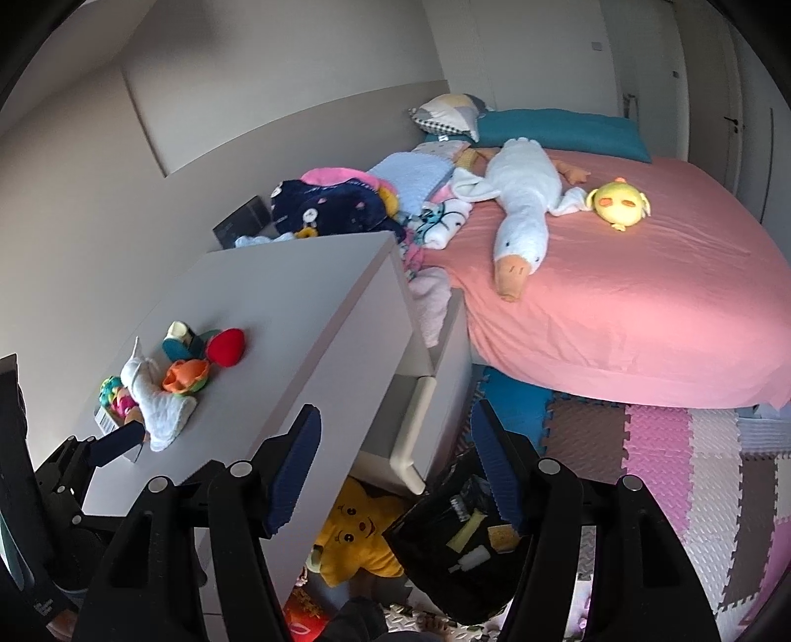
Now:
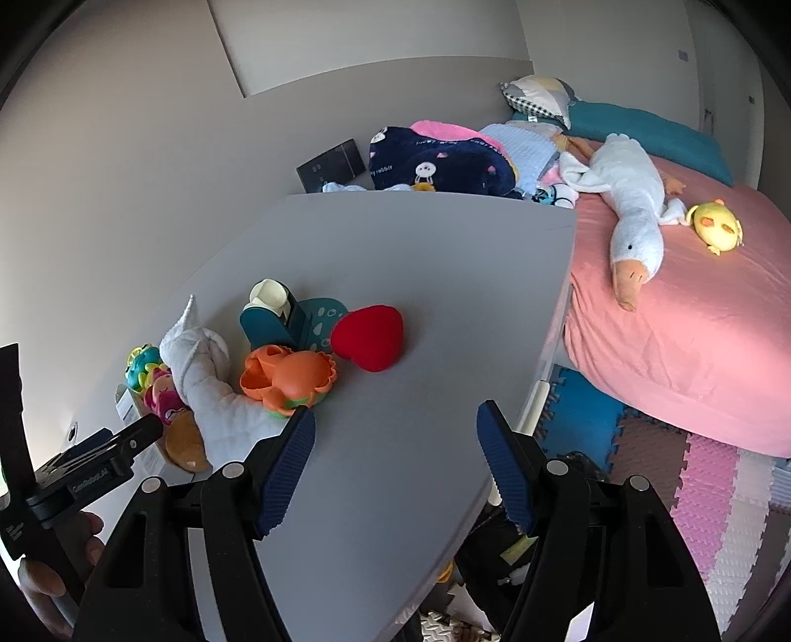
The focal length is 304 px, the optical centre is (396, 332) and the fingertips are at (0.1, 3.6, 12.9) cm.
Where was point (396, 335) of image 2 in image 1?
[239, 344]
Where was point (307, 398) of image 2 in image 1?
[191, 384]
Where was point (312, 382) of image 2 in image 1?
[194, 374]
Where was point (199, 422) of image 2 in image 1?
[142, 409]
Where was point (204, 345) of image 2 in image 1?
[144, 365]
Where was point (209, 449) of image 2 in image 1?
[146, 422]
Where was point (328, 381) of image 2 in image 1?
[201, 373]
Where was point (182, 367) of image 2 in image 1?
[131, 378]
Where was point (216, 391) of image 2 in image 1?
[150, 389]
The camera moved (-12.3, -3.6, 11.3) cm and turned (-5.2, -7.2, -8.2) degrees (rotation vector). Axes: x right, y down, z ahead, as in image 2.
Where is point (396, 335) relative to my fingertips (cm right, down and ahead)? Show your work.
Match in image 1: (239, 344)
Lens distortion: too large to triangulate
Depth by eye ≈ 18.3 cm
Right of the camera = (x − centre x) × depth / focal length = (396 − 396) × 18.3 / 304 = 0.0 cm
Down from the camera = (y − centre y) × depth / focal length = (335 − 332) × 18.3 / 304 = 0.2 cm
Offset = (right, down, depth) − fingertips = (0.0, 0.2, 18.3) − (0.1, 3.6, 12.9) = (-0.1, -3.4, 5.4) cm
Would closing now pinch that exact spot? no
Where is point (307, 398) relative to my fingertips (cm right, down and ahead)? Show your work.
Match in image 1: (191, 384)
Lens distortion: noticeable, but triangulation still works here
Without the rotation = (191, 384) rotated by (5.2, 7.2, 8.2) degrees = (241, 329)
Parallax in y = 329 − 398 = -69 px
Pixels from centre = 329 − 332 = -3 px
Depth = (focal length × move down − pixels from centre × move ahead) / parallax = (304 × (-3.6) − (-3) × 11.3) / (-69) = (-1094.4 − (-33.9)) / (-69) = -1060.5 / (-69) = 15.4 cm
Right of the camera ≈ -4.7 cm
Down from the camera ≈ 3.5 cm
Offset = (right, down, depth) − fingertips = (-4.7, 3.5, 15.4) − (0.1, 3.6, 12.9) = (-4.8, -0.1, 2.5) cm
Would closing now pinch that exact spot? no
